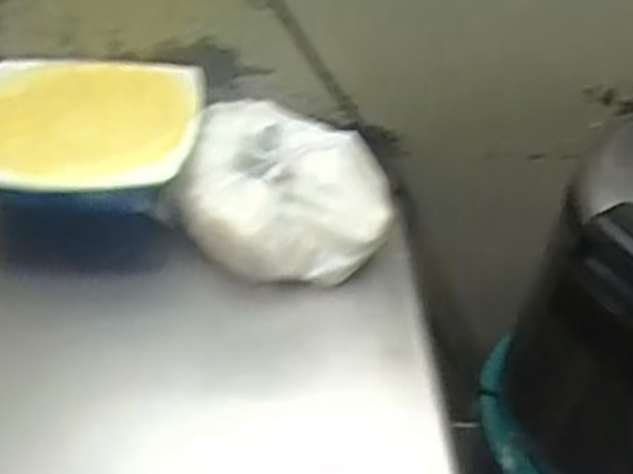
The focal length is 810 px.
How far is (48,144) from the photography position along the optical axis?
0.75 m

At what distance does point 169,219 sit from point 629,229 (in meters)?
0.41

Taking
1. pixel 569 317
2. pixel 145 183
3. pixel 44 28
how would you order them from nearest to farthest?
1. pixel 145 183
2. pixel 569 317
3. pixel 44 28

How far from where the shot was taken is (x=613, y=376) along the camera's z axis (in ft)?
2.49

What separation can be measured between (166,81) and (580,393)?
523 millimetres

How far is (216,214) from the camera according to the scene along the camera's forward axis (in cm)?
73.2

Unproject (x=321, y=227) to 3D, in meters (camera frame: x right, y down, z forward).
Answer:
(0.004, -0.008, 0.734)

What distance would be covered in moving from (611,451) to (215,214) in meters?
0.46

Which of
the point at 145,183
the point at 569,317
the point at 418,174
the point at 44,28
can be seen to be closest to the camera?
the point at 145,183

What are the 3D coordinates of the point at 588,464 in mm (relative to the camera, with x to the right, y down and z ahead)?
(277, 233, 847)

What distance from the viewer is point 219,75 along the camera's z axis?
0.91 m

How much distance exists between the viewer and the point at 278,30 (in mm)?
825

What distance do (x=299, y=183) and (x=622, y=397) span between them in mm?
365

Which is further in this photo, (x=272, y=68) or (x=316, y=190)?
(x=272, y=68)

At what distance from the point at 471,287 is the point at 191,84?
47.2cm

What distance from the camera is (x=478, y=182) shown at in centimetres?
106.0

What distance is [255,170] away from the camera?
2.467 ft

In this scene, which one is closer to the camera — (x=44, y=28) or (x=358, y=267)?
(x=358, y=267)

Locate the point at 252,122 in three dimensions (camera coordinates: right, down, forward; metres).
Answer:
(-0.065, -0.116, 0.824)

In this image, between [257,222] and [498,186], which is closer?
[257,222]

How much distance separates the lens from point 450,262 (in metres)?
1.08

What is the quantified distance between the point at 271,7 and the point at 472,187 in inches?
15.73

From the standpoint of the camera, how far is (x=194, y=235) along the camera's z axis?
2.456 ft
